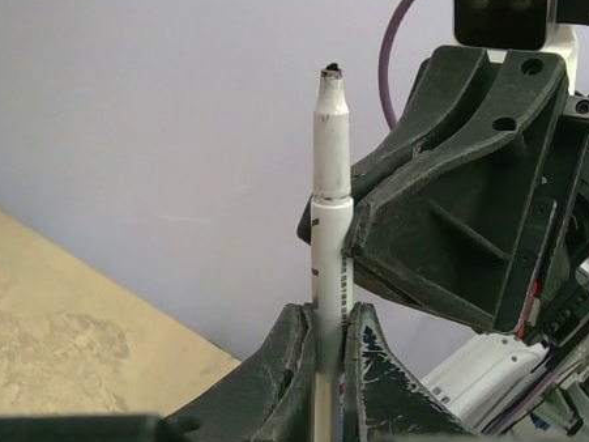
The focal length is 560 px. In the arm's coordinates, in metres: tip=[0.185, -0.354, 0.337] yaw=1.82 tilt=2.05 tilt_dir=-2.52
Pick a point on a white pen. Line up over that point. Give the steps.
White pen: pixel (331, 199)
Where the gripper would land: (336, 312)
Offset right in the picture ≈ -0.020 m
Offset up in the picture ≈ -0.018 m, after correcting for the viewing angle (in raw pixels, the point is above the landing spot)
Picture right, in the arm's axes = (cos(yaw), sin(yaw)) = (cos(1.82), sin(1.82)) = (-0.247, 0.969)
Picture up, in the arm's axes = (-sin(yaw), cos(yaw)) = (-0.969, -0.247)
Move = offset right × picture right + offset up × picture up = -0.020 × (-0.247, 0.969) + (-0.018) × (-0.969, -0.247) = (0.022, -0.015) m
New position = tip + move = (0.185, -0.354) + (0.022, -0.015) = (0.207, -0.369) m
Distance to move = √(0.022² + (-0.015)²) = 0.027 m
Lined up before moving (within 0.02 m)? 0.027 ≥ 0.02, so no
